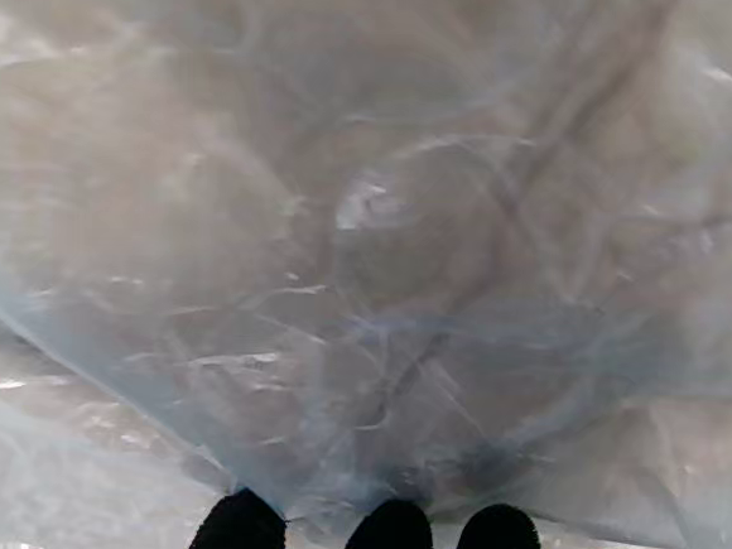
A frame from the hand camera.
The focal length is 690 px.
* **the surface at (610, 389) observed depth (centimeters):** 13.3
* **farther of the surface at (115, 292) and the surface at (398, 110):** surface at (115, 292)
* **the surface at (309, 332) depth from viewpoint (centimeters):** 12.7
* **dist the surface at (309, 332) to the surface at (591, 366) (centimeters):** 5.2
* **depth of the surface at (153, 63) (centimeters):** 9.4
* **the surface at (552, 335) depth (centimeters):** 12.6
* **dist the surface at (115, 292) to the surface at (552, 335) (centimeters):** 7.8
